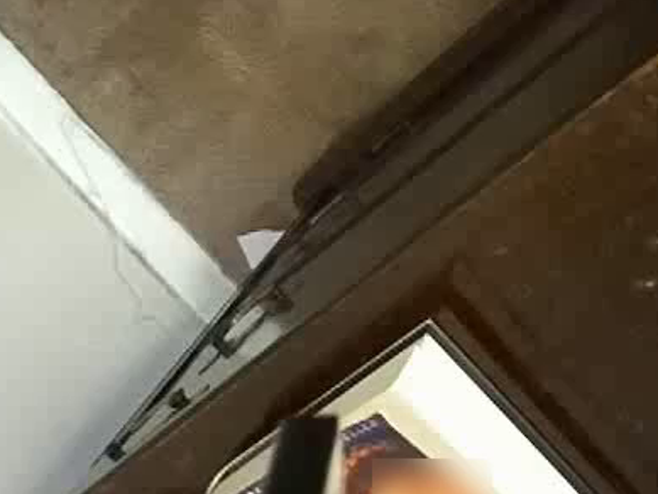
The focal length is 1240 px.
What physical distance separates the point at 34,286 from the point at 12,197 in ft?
0.364

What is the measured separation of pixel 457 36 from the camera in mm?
1276

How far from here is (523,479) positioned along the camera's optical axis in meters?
0.514

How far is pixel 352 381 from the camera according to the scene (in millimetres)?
557

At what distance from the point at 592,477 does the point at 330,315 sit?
0.466ft

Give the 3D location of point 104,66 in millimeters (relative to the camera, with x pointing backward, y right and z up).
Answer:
(-1444, -250, 202)

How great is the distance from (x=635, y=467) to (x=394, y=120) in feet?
2.673

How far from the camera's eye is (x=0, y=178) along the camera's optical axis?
53.84 inches

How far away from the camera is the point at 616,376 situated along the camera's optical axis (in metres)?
0.529

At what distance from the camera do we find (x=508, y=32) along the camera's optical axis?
45.27 inches

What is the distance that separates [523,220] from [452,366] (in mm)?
69

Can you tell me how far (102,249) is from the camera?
1421 millimetres

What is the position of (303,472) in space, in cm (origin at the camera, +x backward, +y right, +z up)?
(-13.9, -0.3, -2.5)

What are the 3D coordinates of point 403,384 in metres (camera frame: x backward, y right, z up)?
(-0.494, 0.030, -0.055)

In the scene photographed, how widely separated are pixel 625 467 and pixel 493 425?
0.248 feet

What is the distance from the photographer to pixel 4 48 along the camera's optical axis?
1.449 metres

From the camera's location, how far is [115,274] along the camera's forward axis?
1.415 m

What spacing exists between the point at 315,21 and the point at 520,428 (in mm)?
864
